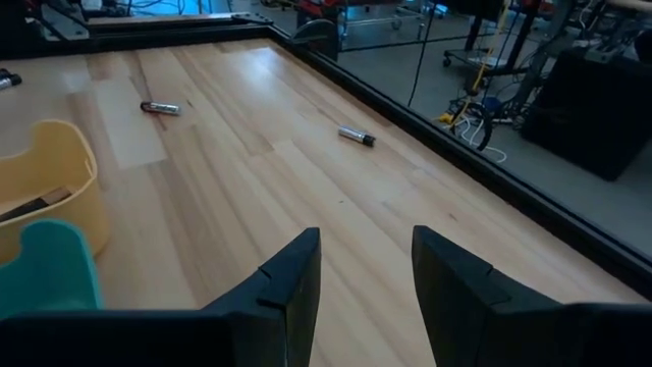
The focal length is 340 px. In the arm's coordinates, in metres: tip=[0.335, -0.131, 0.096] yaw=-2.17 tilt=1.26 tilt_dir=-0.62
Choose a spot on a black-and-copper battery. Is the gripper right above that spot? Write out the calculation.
Black-and-copper battery: at (349, 133)
Where the gripper would land: below the picture
Offset right in the picture ≈ 0.019 m
Offset up in the picture ≈ 0.252 m
Picture right, in the arm's axes = (cos(yaw), sin(yaw)) = (cos(-2.17), sin(-2.17)) = (-0.564, -0.826)
Picture up, in the arm's axes = (-sin(yaw), cos(yaw)) = (0.826, -0.564)
Move = offset right × picture right + offset up × picture up = 0.019 × (-0.564, -0.826) + 0.252 × (0.826, -0.564) = (0.197, -0.158) m
New position = tip + move = (0.335, -0.131) + (0.197, -0.158) = (0.532, -0.289) m
Length of the move = √(0.197² + (-0.158)²) = 0.253 m
Lined up (within 0.02 m)? 0.253 ≥ 0.02, so no
